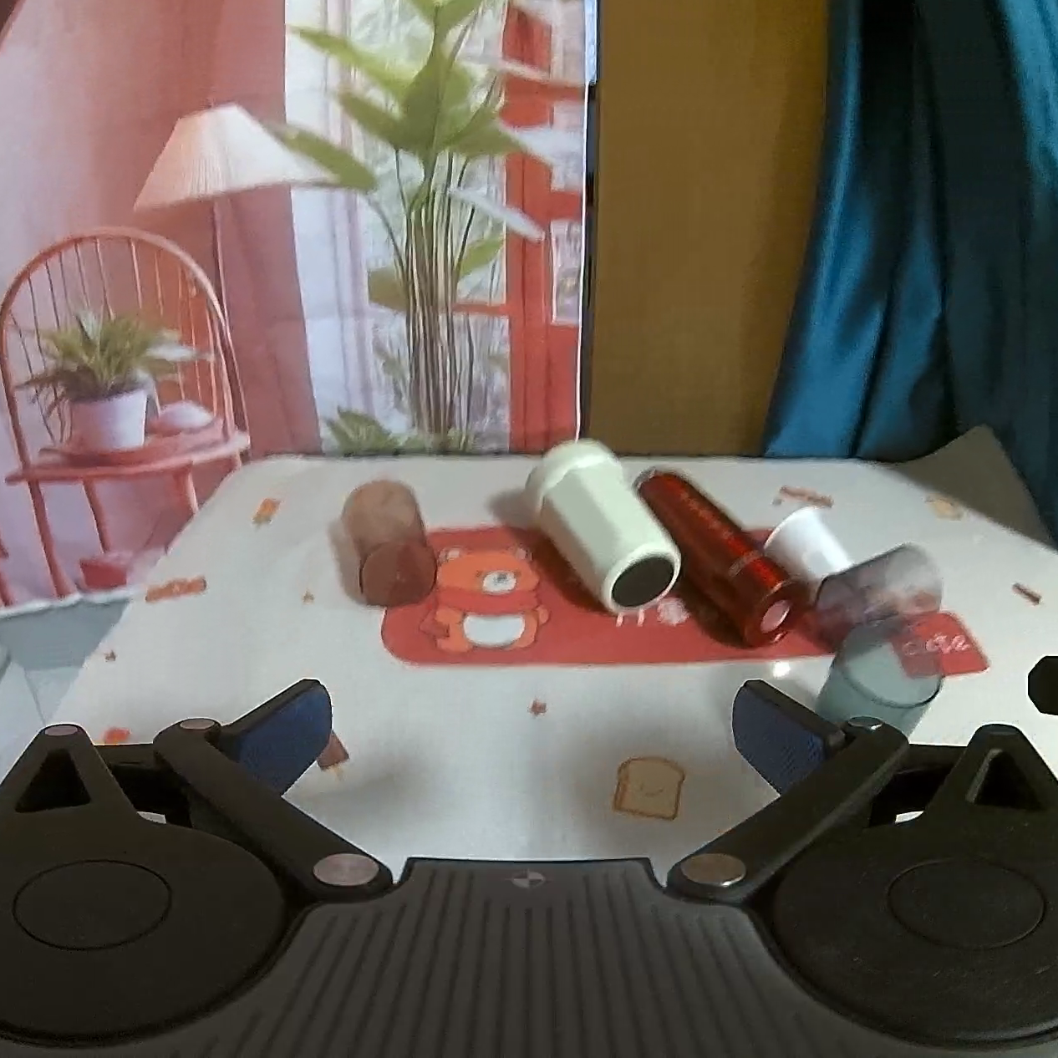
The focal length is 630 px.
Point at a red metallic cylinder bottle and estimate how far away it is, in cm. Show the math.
Position in the image: (724, 562)
Edge pixels: (687, 580), (741, 526)
Apparent span = sqrt((741 - 687)**2 + (580 - 526)**2) = 76 px
Actual span ~ 6.1 cm
Depth = focal length * actual span / apparent span = 630 * 6.1 / 76 = 50.6 cm
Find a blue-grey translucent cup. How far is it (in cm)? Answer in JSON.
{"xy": [886, 674], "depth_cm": 30.3}
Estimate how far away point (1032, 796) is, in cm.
6.2
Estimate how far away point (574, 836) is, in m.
0.33
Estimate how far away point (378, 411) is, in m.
0.87
